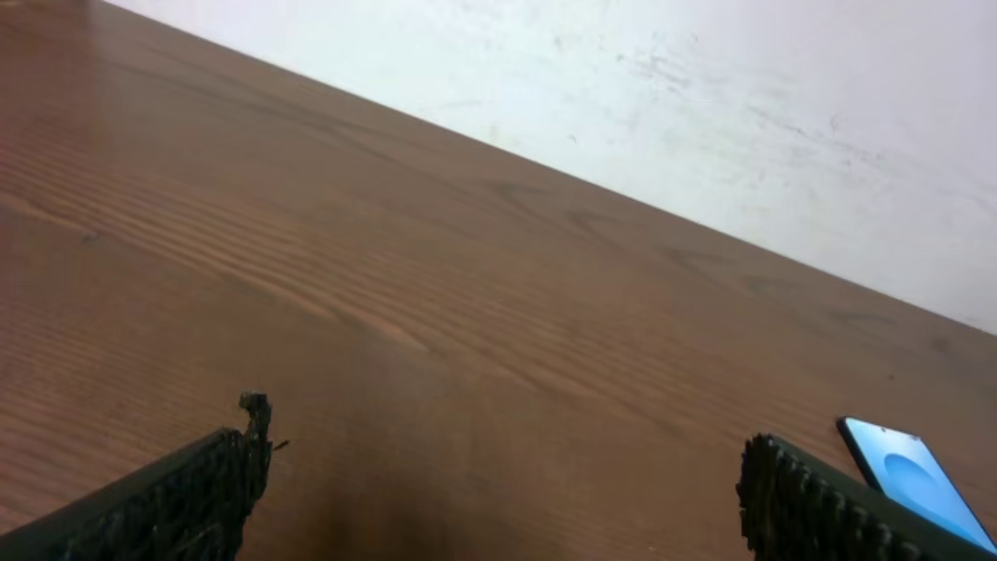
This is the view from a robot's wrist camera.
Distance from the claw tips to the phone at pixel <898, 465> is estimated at 41 centimetres.
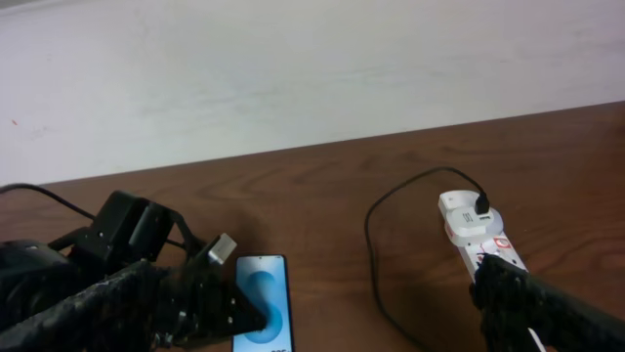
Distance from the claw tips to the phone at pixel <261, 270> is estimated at 41 centimetres.
